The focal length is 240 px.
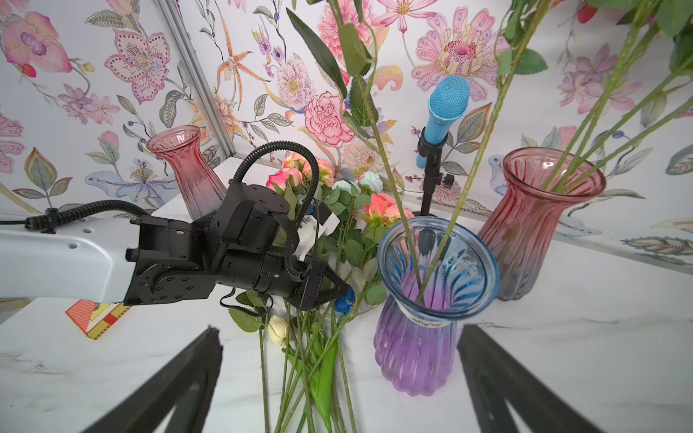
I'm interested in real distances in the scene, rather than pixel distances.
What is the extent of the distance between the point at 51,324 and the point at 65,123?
39.4 cm

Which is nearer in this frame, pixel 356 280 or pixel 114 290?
pixel 114 290

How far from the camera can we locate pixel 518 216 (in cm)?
31.3

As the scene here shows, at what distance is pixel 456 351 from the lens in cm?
35.4

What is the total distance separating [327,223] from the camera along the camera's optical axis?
0.373 metres

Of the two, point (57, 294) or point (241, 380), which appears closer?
point (57, 294)

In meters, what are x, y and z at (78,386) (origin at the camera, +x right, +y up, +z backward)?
(-0.406, -0.261, -0.378)

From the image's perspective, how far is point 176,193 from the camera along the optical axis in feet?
2.558

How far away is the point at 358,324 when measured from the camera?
397mm

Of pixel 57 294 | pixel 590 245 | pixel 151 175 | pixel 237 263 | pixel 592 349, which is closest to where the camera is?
pixel 57 294

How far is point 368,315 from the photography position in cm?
40.6

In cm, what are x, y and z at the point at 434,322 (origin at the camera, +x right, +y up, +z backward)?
(8.0, -8.9, -20.2)

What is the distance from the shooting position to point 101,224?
225mm

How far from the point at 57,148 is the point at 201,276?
586 mm

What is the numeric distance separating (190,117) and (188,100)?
0.044m

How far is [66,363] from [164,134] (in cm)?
40.5

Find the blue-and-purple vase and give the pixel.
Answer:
(423, 300)

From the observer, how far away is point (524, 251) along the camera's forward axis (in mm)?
334
